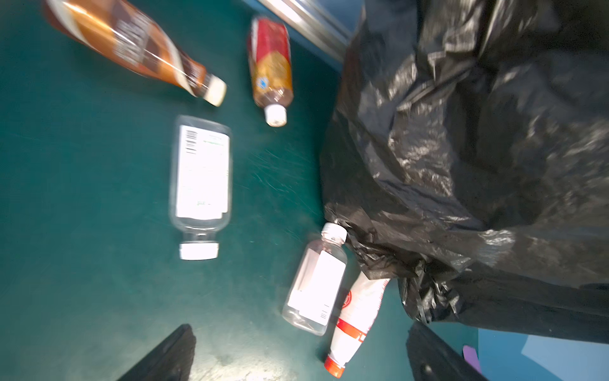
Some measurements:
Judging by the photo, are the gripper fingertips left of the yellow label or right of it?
right
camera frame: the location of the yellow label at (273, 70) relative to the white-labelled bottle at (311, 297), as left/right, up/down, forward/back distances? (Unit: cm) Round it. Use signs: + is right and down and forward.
-5, -30, -1
